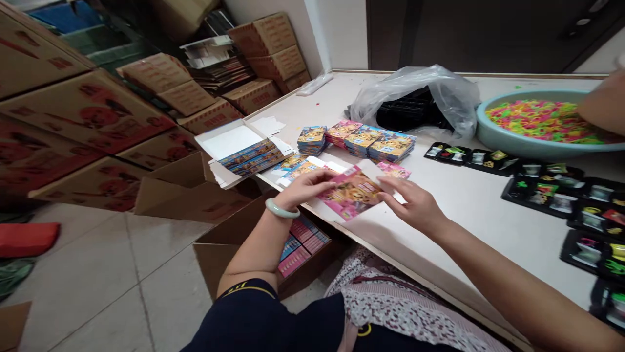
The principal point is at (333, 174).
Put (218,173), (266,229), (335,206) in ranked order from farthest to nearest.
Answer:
(218,173) → (335,206) → (266,229)

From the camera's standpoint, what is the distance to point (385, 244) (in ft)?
1.242

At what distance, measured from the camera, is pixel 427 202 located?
228 millimetres

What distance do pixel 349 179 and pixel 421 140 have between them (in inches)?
18.00

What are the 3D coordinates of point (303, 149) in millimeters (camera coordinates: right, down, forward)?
(-129, -142, 660)

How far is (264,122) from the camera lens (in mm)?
922

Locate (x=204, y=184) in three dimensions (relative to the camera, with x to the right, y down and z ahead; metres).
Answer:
(-0.936, 0.099, 1.125)

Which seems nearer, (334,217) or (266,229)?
(266,229)

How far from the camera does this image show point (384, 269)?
0.404 meters

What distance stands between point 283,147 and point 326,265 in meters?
1.013

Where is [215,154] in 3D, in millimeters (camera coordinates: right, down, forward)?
(-464, -103, 609)

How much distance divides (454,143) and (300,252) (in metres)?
1.089

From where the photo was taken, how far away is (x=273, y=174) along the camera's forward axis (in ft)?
2.048

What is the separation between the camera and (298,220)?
3.642 ft

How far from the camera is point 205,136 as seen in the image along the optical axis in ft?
2.039

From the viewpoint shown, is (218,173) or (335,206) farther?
(218,173)

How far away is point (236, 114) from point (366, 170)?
4.692 feet

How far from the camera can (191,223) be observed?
5.238 ft

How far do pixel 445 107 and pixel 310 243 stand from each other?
3.607ft

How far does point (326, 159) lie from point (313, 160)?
5.3cm

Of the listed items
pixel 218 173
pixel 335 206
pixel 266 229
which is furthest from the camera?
pixel 218 173

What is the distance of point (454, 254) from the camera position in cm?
22.5
